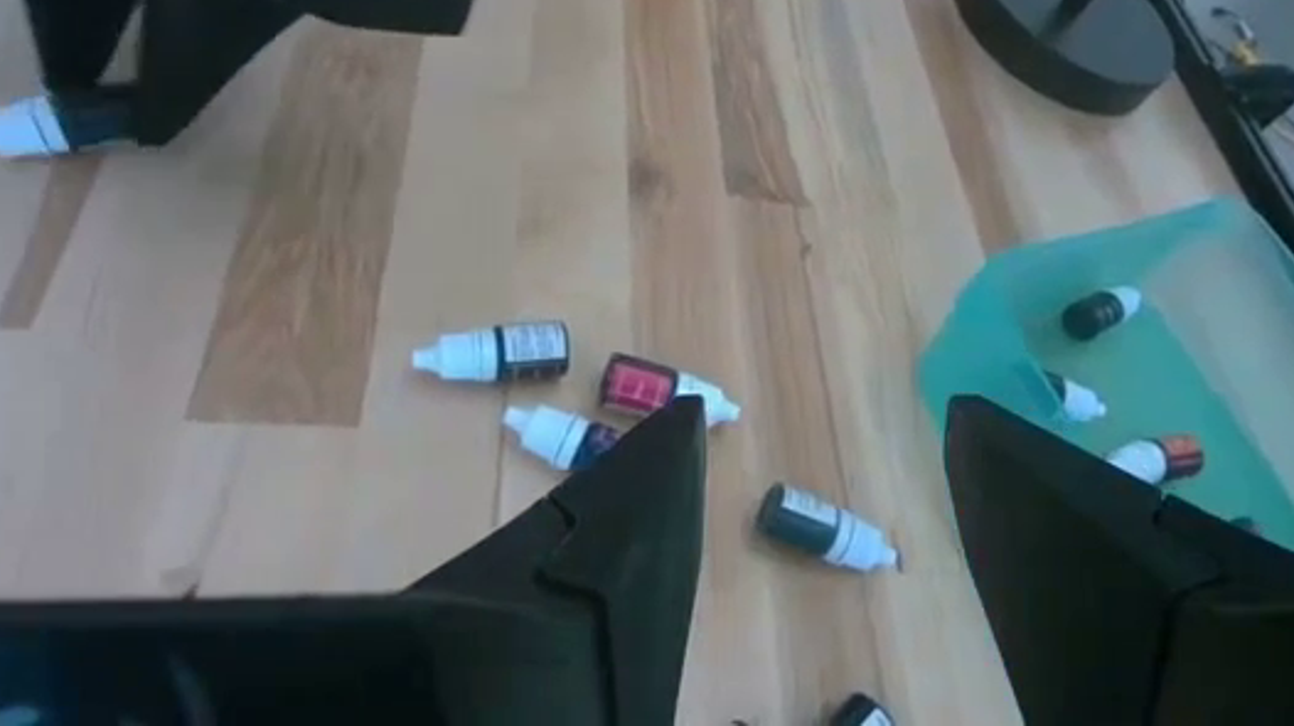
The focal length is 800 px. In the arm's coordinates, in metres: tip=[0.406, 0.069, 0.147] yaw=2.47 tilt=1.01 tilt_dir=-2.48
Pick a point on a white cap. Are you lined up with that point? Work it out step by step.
White cap: at (461, 358)
Going straight down, the gripper lands at: (589, 645)
Error right in the image ≈ -0.053 m
Error up in the image ≈ 0.079 m
Image right, in the arm's axes = (cos(yaw), sin(yaw)) = (cos(2.47), sin(2.47)) = (-0.783, 0.622)
Image up, in the arm's axes = (-sin(yaw), cos(yaw)) = (-0.622, -0.783)
Move = error right × image right + error up × image up = -0.053 × (-0.783, 0.622) + 0.079 × (-0.622, -0.783) = (-0.008, -0.095) m
Goal = tip + move = (0.406, 0.069) + (-0.008, -0.095) = (0.398, -0.026) m
Length of the move = √((-0.008)² + (-0.095)²) = 0.095 m
Lined up (within 0.02 m)? 0.095 ≥ 0.02, so no
